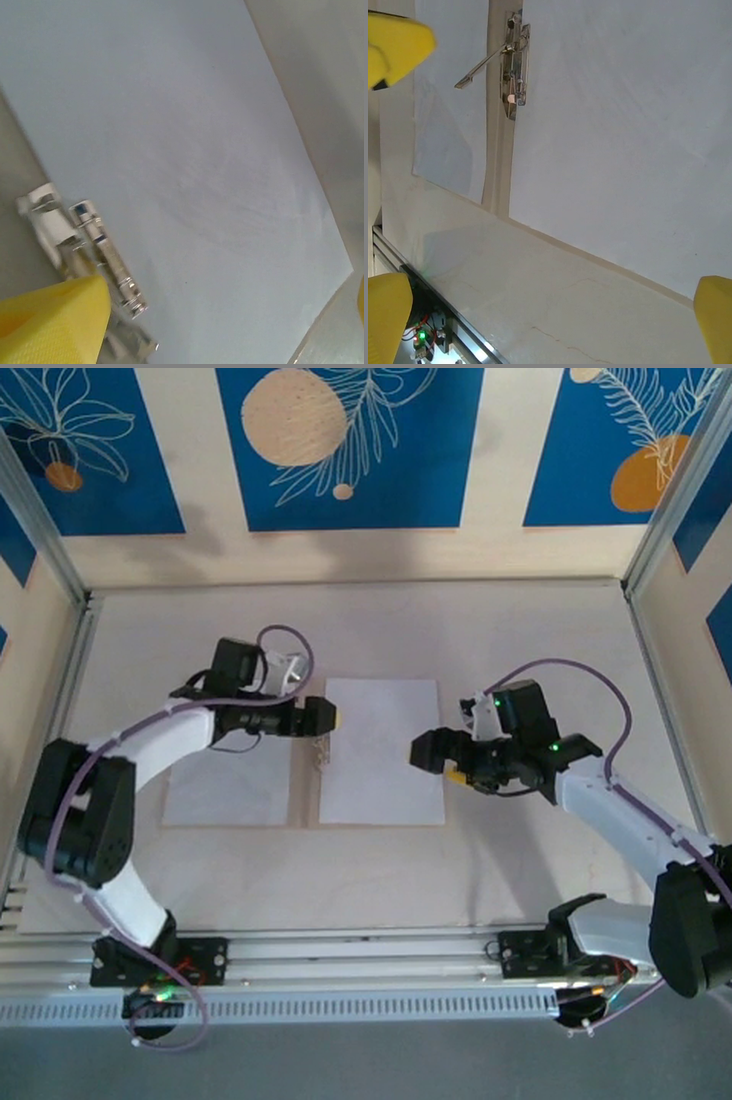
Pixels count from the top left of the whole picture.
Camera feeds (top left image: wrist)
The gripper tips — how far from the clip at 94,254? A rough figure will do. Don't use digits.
one hundred five millimetres
